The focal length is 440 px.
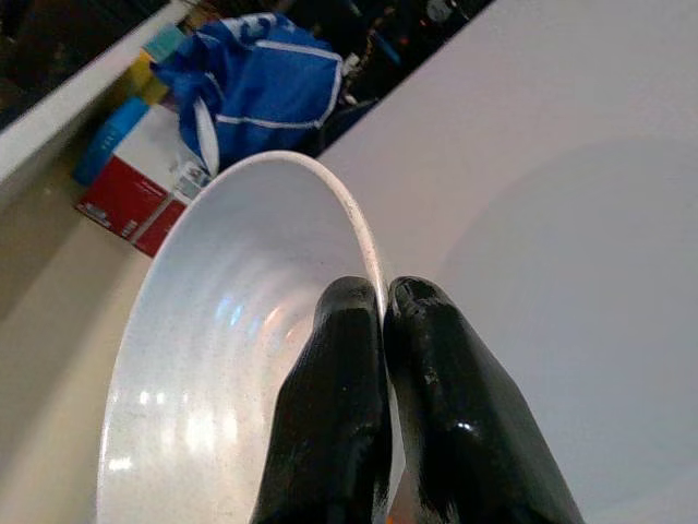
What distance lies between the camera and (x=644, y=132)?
225 millimetres

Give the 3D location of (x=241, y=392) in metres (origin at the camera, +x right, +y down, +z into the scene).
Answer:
(-0.049, 0.061, 0.200)

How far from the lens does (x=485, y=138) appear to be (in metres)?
0.329

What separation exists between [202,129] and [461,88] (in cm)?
47.8

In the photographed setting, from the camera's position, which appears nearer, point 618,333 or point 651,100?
point 618,333

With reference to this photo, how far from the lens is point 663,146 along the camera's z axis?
0.212 meters

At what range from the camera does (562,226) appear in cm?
23.1

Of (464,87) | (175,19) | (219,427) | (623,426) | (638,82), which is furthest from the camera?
(175,19)

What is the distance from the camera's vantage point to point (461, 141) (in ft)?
1.157

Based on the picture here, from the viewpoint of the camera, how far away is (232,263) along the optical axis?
0.655 feet

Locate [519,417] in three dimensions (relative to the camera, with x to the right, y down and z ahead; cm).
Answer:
(2.4, 2.3, 6.2)

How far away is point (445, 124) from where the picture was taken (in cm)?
38.9

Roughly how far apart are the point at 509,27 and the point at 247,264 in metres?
0.347

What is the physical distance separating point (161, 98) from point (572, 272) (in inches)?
32.72

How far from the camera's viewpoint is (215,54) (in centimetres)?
70.9

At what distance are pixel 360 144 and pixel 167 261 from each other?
0.360m

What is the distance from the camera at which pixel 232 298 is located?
204 millimetres

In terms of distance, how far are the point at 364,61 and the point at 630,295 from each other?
2.251ft

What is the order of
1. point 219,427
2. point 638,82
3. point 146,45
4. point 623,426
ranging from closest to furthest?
point 623,426 → point 219,427 → point 638,82 → point 146,45

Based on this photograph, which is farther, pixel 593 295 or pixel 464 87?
pixel 464 87

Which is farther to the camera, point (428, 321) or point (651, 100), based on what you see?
point (651, 100)

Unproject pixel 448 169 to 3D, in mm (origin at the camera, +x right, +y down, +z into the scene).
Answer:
(77, -68, 344)

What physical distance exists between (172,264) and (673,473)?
20.1cm
